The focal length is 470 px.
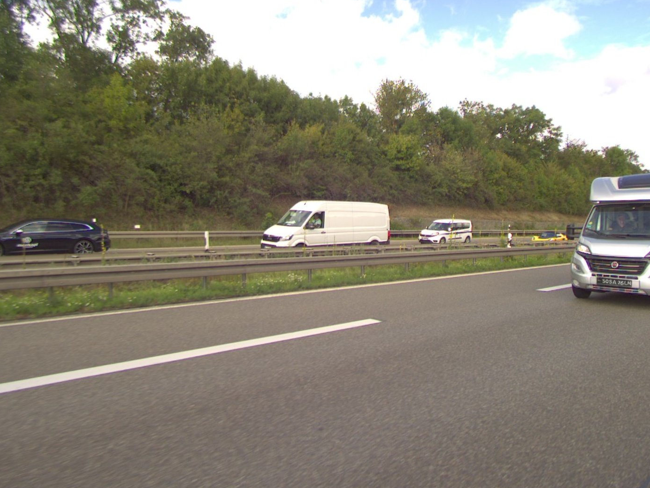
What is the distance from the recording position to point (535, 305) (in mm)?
8973

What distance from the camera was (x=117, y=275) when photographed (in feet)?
28.7

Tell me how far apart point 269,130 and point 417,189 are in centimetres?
1721

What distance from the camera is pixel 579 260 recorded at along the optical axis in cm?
999

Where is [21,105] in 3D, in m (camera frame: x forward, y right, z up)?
(23.78, -15.69, 6.88)

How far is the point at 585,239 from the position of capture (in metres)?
10.1

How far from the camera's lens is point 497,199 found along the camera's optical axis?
177 ft

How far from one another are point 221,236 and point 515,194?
44.1m

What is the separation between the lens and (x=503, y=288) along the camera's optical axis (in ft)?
37.0

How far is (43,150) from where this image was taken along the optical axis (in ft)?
74.3

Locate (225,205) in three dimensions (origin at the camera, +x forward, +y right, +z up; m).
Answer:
(30.08, -6.45, 2.44)

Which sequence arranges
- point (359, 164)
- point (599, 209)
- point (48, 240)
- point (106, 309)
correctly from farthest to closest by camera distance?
point (359, 164) → point (48, 240) → point (599, 209) → point (106, 309)

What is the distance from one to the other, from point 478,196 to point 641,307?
150 ft

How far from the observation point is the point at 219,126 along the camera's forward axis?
30.7 meters

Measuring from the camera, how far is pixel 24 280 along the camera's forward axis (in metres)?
7.80

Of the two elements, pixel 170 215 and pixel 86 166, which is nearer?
pixel 86 166

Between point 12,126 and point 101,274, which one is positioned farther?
point 12,126

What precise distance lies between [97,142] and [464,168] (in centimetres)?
3782

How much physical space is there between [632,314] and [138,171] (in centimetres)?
2554

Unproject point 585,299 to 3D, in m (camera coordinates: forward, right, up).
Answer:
(9.63, 5.35, -1.09)

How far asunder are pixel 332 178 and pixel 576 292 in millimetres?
27107

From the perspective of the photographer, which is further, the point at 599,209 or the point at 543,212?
the point at 543,212

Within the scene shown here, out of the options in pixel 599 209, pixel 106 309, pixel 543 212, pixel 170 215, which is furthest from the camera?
pixel 543 212
